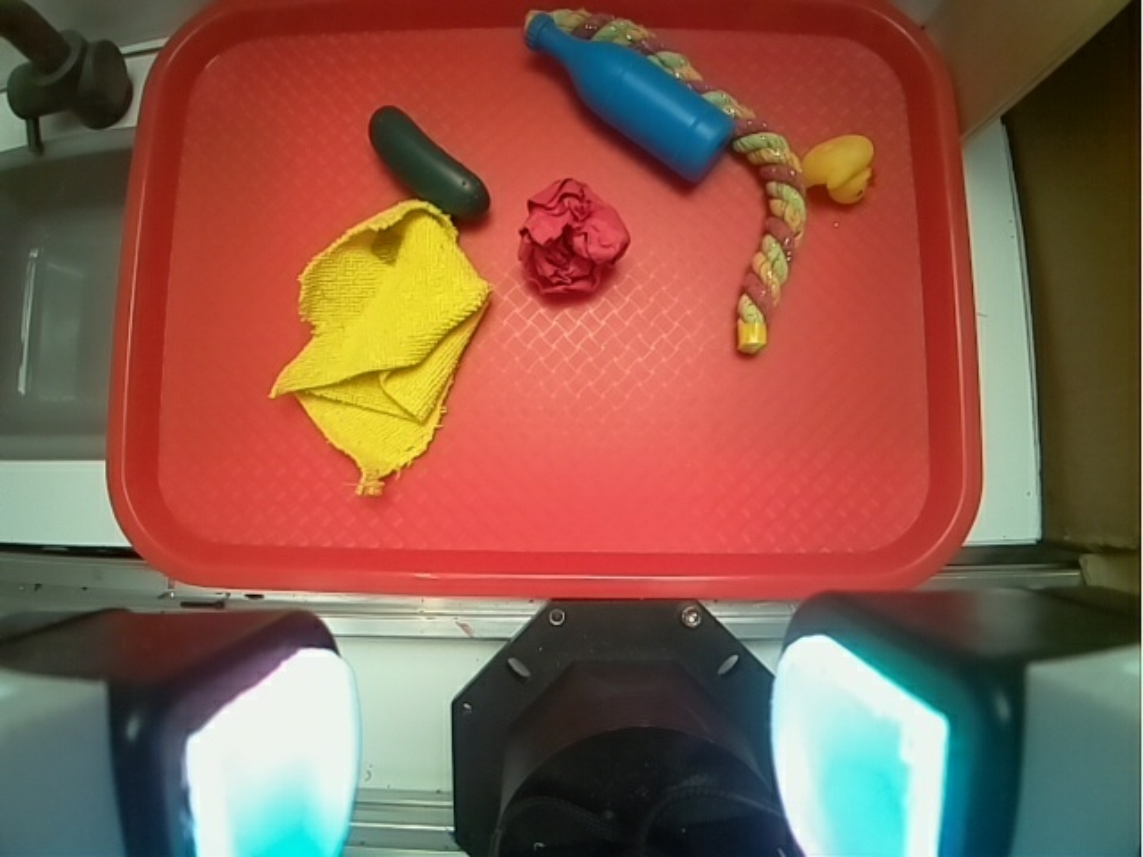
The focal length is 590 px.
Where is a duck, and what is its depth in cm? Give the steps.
Location: (840, 168)
Endpoints: (802, 169), (870, 169)
Apparent size = 870 − 802 = 68 px
Real size ≈ 3.0 cm
Depth = focal length × real size / apparent size = 590 × 3.0 / 68 = 26.0 cm
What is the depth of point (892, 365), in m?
0.266
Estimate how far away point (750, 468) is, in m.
0.263
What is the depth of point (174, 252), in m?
0.276
